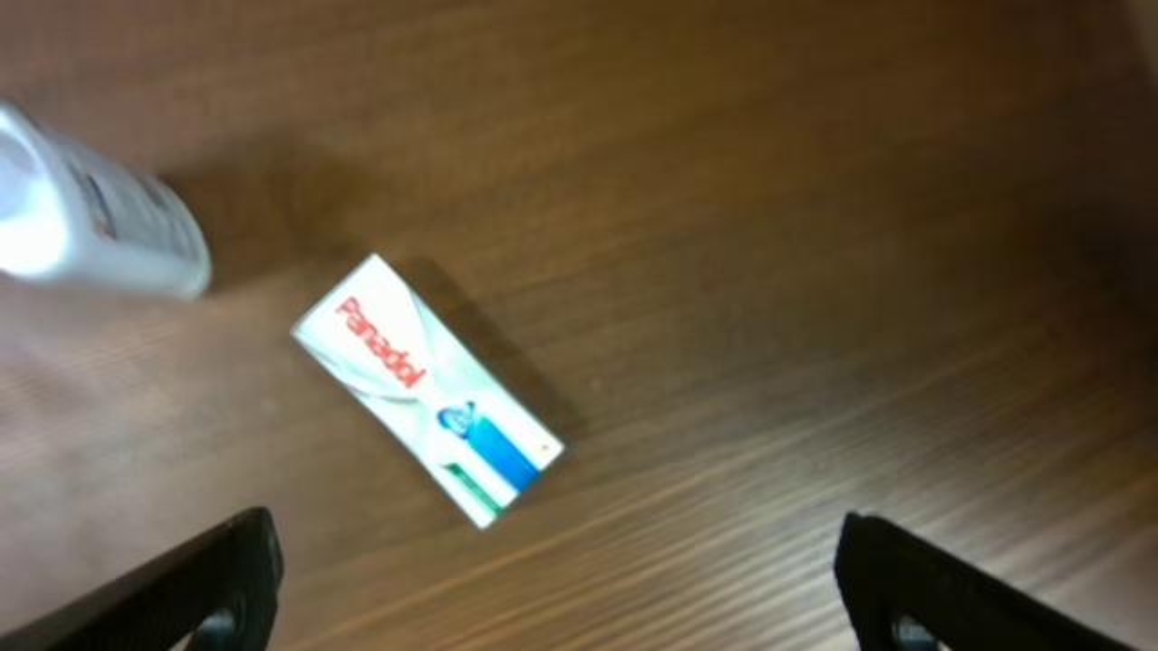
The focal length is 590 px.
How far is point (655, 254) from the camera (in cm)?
30.0
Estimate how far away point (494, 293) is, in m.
0.29
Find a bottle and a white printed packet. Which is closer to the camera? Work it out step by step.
Bottle: at (98, 226), depth ≈ 19.2 cm
White printed packet: at (371, 331), depth ≈ 25.1 cm
Comparison: 19.2 < 25.1
Answer: bottle
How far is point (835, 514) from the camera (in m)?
0.31
